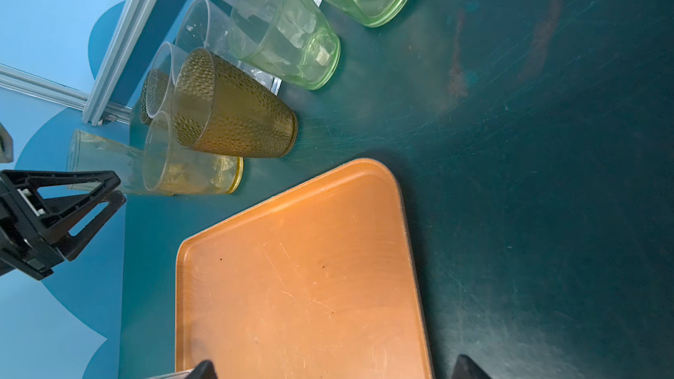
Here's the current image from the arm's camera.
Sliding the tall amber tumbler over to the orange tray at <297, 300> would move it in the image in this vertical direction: down.
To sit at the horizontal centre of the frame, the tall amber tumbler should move right.
